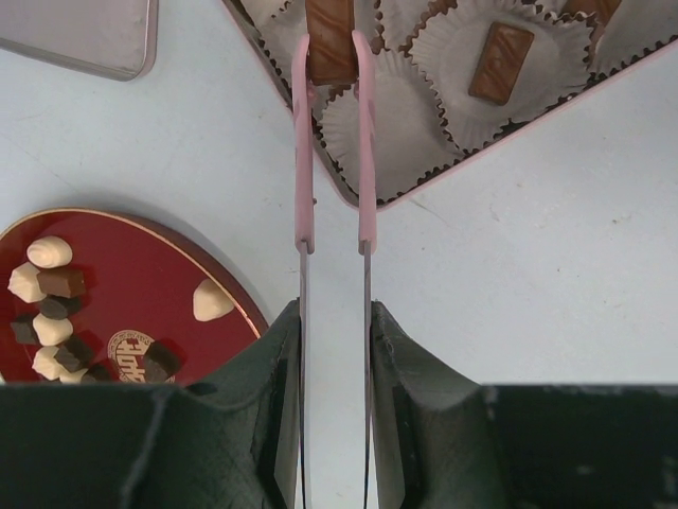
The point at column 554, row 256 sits 24.3cm from the camera.
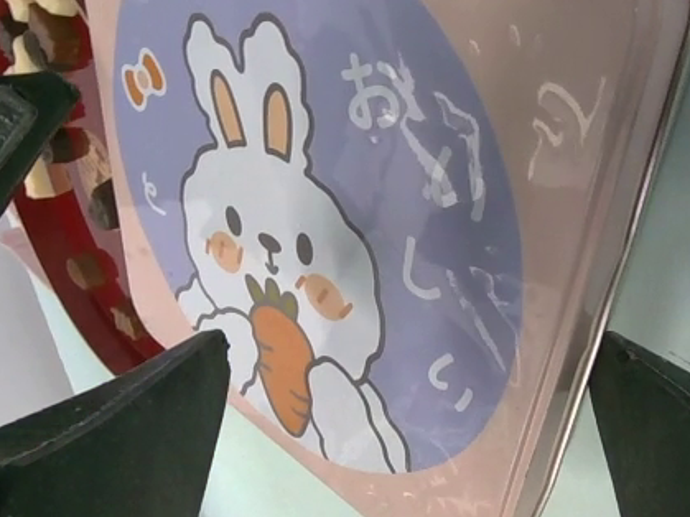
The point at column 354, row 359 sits 17.6cm from the camera.
